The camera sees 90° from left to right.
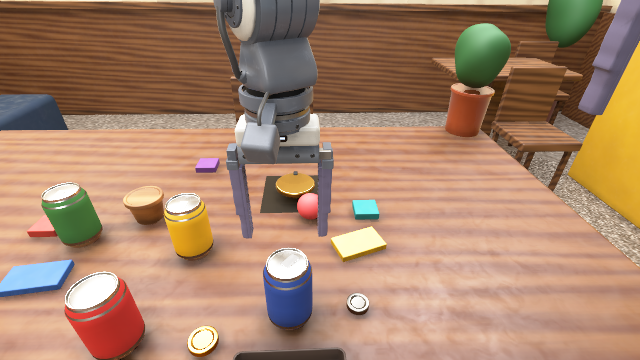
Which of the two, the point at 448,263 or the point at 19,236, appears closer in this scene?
the point at 448,263

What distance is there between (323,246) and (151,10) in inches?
120.00

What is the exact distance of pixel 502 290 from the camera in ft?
1.72

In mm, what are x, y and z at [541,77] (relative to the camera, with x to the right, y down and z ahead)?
(1277, -591, 1856)

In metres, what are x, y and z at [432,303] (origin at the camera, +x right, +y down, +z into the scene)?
(0.175, 0.192, 0.501)

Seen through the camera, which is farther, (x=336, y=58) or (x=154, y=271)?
(x=336, y=58)

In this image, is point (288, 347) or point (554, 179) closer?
point (288, 347)

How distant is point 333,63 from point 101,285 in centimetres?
298.1

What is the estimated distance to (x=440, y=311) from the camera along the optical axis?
1.604 ft

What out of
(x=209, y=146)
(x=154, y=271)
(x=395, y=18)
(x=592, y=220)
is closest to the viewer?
(x=154, y=271)

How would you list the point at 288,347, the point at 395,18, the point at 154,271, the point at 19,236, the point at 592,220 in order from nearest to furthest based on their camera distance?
the point at 288,347 → the point at 154,271 → the point at 19,236 → the point at 592,220 → the point at 395,18

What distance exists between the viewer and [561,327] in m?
0.47

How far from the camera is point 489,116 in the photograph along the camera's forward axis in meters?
2.34

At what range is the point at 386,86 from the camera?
3217 millimetres

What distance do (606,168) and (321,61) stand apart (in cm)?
232.0

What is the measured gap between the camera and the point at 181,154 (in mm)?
904

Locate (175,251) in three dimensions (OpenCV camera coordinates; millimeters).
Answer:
(-255, 126, 567)

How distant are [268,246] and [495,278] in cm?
39.9

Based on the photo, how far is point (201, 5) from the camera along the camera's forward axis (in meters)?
2.73

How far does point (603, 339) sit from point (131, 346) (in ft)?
2.12

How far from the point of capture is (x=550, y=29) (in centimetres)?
261.4

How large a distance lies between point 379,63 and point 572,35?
59.43 inches

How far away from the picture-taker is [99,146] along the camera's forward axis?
940 mm
